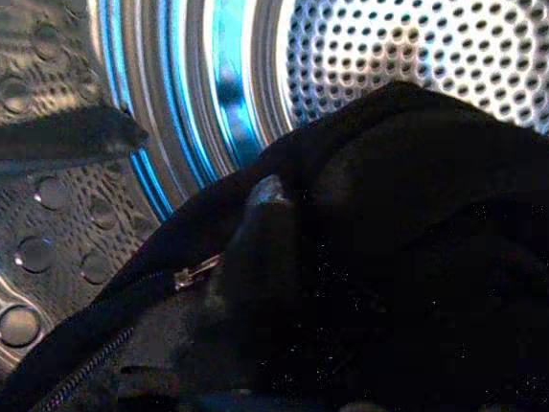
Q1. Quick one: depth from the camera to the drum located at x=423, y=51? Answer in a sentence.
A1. The distance from the camera to the drum located at x=423, y=51 is 33.6 cm.

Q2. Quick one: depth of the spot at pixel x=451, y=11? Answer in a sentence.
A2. The distance from the camera to the spot at pixel x=451, y=11 is 31.7 cm.

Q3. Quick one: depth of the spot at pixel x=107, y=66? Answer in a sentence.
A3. The distance from the camera to the spot at pixel x=107, y=66 is 35.2 cm.

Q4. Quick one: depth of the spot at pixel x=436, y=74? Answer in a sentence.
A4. The distance from the camera to the spot at pixel x=436, y=74 is 33.8 cm.

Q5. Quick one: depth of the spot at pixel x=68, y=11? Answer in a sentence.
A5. The distance from the camera to the spot at pixel x=68, y=11 is 32.4 cm.

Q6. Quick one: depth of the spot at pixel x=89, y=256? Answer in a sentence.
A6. The distance from the camera to the spot at pixel x=89, y=256 is 33.7 cm.

